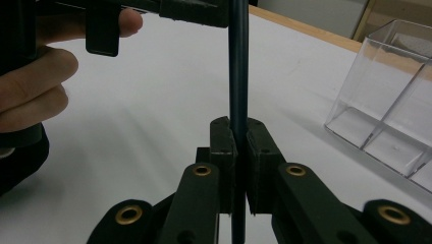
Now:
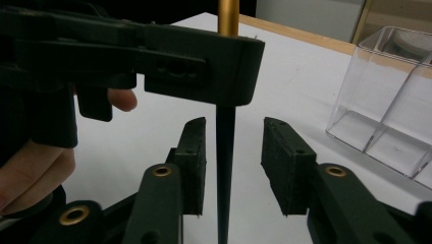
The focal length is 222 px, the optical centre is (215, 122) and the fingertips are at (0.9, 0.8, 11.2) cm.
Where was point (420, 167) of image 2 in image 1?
[417, 167]
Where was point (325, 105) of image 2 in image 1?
[325, 99]
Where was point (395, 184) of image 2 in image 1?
[391, 183]
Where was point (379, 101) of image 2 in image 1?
[381, 99]
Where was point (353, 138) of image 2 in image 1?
[351, 135]
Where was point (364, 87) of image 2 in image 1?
[368, 83]
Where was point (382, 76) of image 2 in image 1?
[388, 72]
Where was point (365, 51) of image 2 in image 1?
[373, 44]
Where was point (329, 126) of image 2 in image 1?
[328, 121]
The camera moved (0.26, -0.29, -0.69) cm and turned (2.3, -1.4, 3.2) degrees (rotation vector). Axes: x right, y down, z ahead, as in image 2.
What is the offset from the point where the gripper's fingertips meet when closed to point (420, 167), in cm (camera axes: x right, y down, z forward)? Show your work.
Same point in image 1: (417, 167)
Lens distortion: small, but the parallax is too slight for a reliable depth
Depth by eye ≈ 18.5 cm
Right of the camera ≈ 17.3 cm
Down from the camera ≈ 3.8 cm
Offset = (right, down, depth) - fingertips = (17.3, 3.8, 18.5) - (0.9, 0.8, 11.2) = (16.4, 3.0, 7.3) cm
Is that point where the fingertips would close? no
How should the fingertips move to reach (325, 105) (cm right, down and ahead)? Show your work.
Same point in image 1: (325, 99)
Lens distortion: small
With the camera's turn undone = (325, 99) rotated by (-2.3, 1.4, -3.2) degrees = (330, 101)
Shift in x = 330 - 325 = 5 px, too small to triangulate
Depth by eye ≈ 28.0 cm
Right of the camera = (x - centre x) * depth / focal length = (325 - 215) * 28.0 / 222 = 13.9 cm
Down from the camera = (y - centre y) * depth / focal length = (105 - 122) * 28.0 / 222 = -2.1 cm
Offset = (right, down, depth) - fingertips = (13.9, -2.1, 28.0) - (0.9, 0.8, 11.2) = (13.0, -2.9, 16.8) cm
Is that point where the fingertips would close? no
